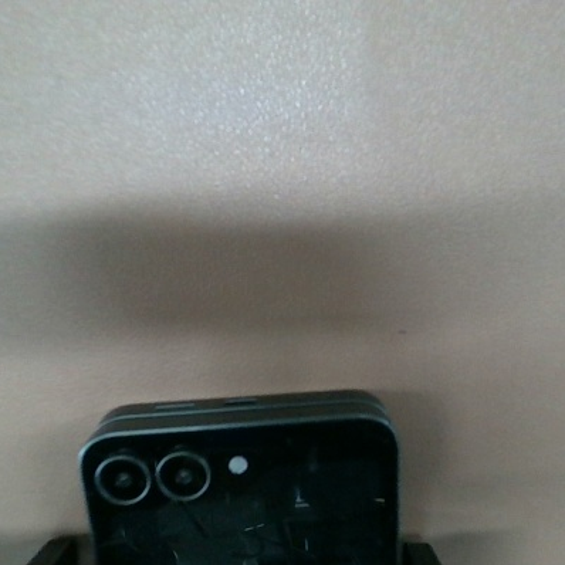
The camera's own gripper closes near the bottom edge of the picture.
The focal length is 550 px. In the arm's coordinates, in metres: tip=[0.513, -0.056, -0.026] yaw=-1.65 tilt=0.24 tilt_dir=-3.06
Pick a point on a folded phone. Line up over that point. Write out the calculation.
Folded phone: at (243, 554)
Spot straight below the gripper: (241, 554)
Gap right in the image: about 0.002 m
Gap up in the image: about 0.024 m
Image right, in the arm's axes = (cos(yaw), sin(yaw)) = (cos(-1.65), sin(-1.65)) = (-0.079, -0.997)
Image up, in the arm's axes = (-sin(yaw), cos(yaw)) = (0.997, -0.079)
Move = gap right * image right + gap up * image up = 0.002 * (-0.079, -0.997) + 0.024 * (0.997, -0.079) = (0.024, -0.004) m
Goal = tip + move = (0.513, -0.056) + (0.024, -0.004) = (0.537, -0.060) m
Length of the move = sqrt(0.024^2 + (-0.004)^2) = 0.024 m
Lined up already (within 0.02 m)? 0.024 >= 0.02, so no
